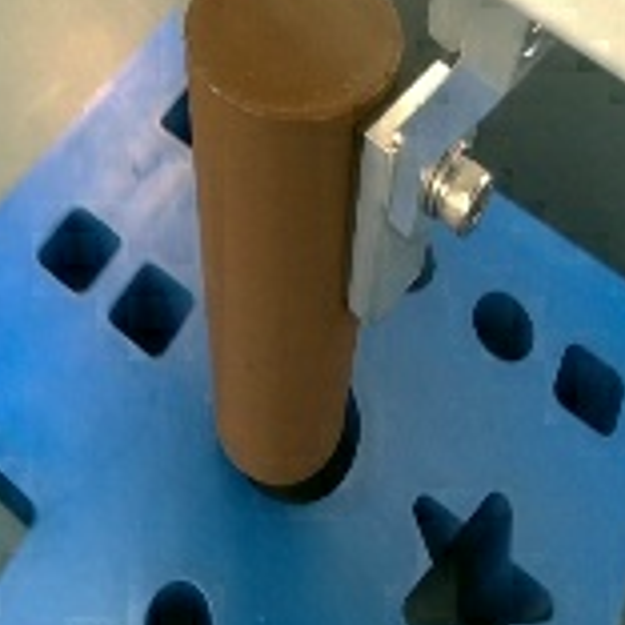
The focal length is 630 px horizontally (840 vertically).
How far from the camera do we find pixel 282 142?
106 mm

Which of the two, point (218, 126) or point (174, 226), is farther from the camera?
point (174, 226)

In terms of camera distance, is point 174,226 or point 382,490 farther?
point 174,226

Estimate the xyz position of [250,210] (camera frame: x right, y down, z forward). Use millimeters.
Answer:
(-12, -14, 117)

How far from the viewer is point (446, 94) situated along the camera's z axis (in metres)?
0.11

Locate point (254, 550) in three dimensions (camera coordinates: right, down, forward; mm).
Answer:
(-17, 53, 183)

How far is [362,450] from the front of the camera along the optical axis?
20.1 centimetres

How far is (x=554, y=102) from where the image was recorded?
0.937ft

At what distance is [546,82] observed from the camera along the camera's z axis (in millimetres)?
285

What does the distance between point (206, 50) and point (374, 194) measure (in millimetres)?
35

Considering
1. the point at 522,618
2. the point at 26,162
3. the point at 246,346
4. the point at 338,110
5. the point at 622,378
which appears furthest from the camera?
the point at 26,162

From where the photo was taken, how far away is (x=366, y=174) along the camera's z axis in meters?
0.11

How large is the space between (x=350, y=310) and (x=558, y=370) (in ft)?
0.42

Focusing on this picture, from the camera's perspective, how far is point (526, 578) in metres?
0.19

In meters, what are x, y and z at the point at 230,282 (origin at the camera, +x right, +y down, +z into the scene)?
(-0.017, -0.005, 0.132)

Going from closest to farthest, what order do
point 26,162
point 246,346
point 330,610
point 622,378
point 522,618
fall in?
point 246,346
point 330,610
point 522,618
point 622,378
point 26,162

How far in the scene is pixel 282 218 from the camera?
11.6 centimetres

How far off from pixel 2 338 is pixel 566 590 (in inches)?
7.38

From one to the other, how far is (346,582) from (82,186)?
14.2 centimetres

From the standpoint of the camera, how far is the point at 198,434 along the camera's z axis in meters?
0.20

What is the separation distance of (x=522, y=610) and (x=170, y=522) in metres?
0.11

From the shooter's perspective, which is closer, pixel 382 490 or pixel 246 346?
pixel 246 346

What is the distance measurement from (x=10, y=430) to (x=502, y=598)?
162 millimetres
